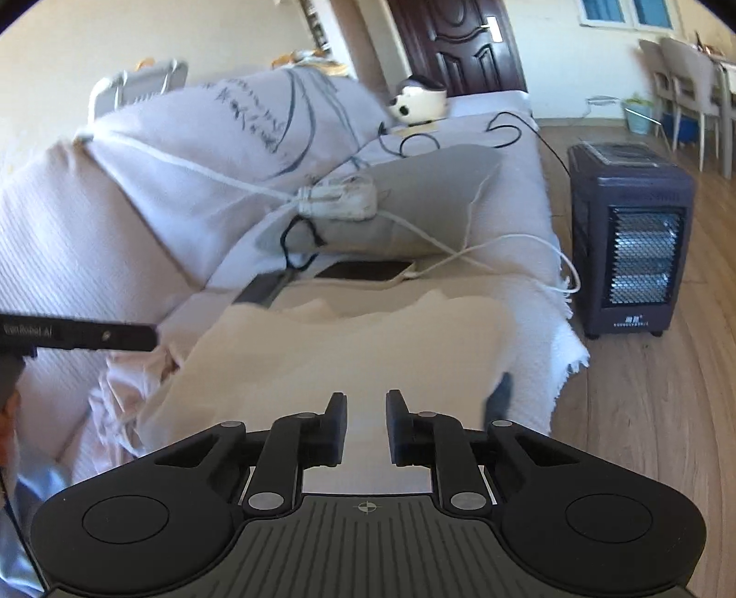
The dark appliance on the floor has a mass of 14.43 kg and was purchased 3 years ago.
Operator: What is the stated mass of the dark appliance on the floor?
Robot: 14.43 kg.
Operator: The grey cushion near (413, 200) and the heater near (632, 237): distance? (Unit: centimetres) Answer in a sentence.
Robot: The vector from the grey cushion near (413, 200) to the heater near (632, 237) has a length of 47.3 cm.
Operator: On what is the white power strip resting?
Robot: The white power strip is resting on a grey pillow.
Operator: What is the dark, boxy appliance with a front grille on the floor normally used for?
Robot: It is normally used for warming a room.
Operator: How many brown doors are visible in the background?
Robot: One door.
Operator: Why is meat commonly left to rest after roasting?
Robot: Resting allows the juices to redistribute, so that less liquid is lost when the meat is carved.
